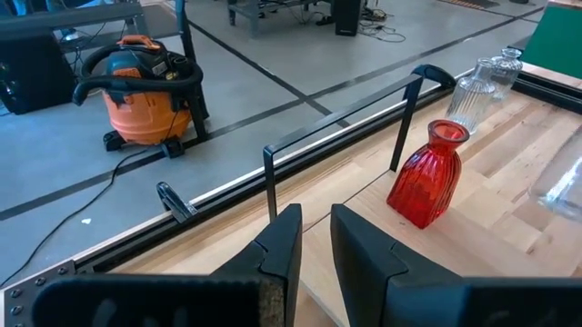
Work out how far the red vase is from the camera's viewpoint. Report lengths in m.
Answer:
0.309m
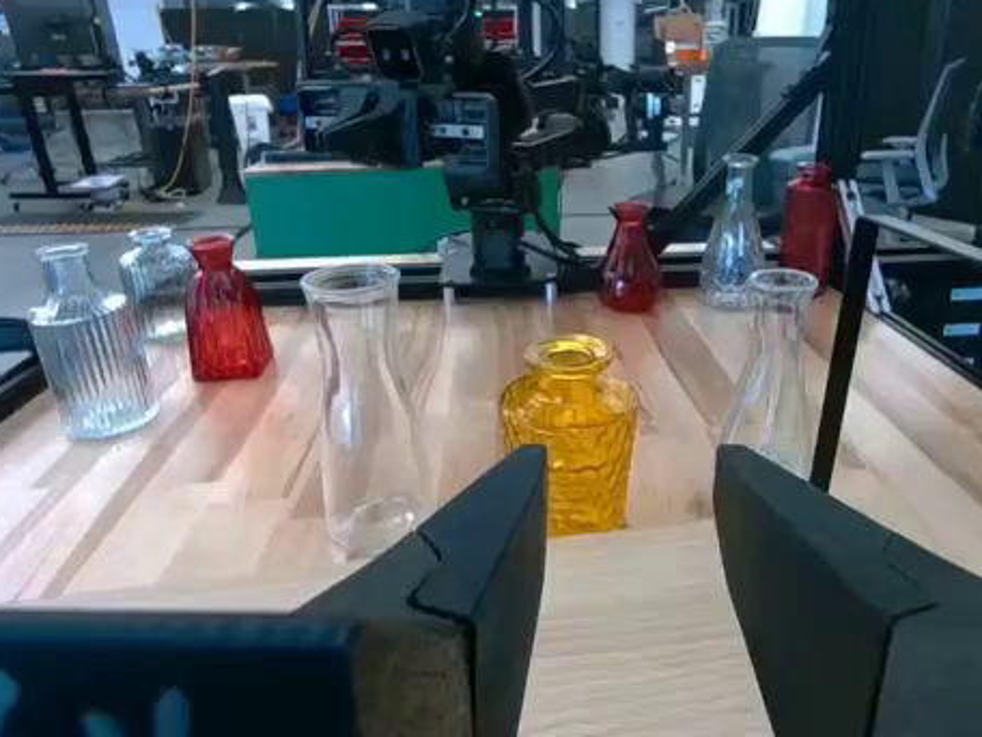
Work out how far the amber vase at <569, 406> is from the camera's viewpoint. Report lengths in m.
Answer:
0.345m
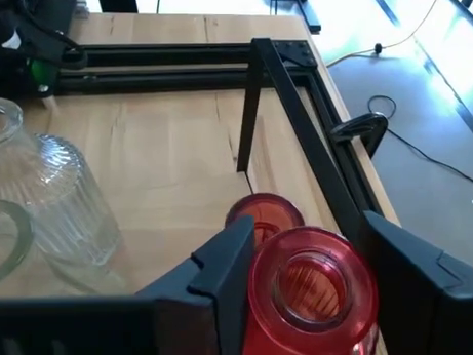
Work out how far the black frame rail at <269, 68> is from the camera's viewpoint. Report lengths in m.
Answer:
0.184m
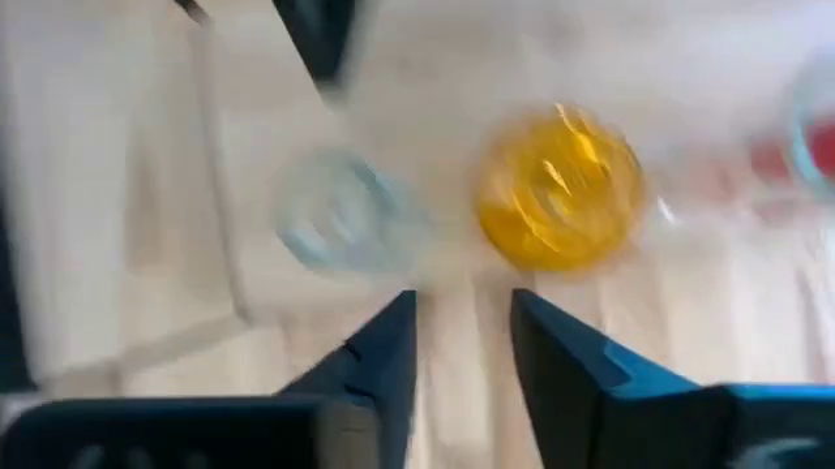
Work out how far the yellow vase is from the camera's viewpoint. Report lengths in m.
Answer:
0.165m
